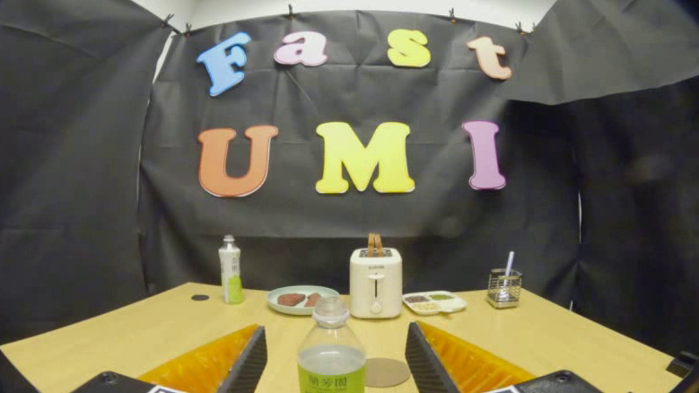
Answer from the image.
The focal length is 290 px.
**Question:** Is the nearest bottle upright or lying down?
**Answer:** The nearest bottle is standing upright.

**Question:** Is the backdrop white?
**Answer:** No, it's black.

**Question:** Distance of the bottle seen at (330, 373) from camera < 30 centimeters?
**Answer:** yes

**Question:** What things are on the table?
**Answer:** There are two bottles, a toaster, a plate of brown food, a divided tray, a small dark basket-like holder and flat round pieces.

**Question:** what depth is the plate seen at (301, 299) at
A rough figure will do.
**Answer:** 72 centimeters

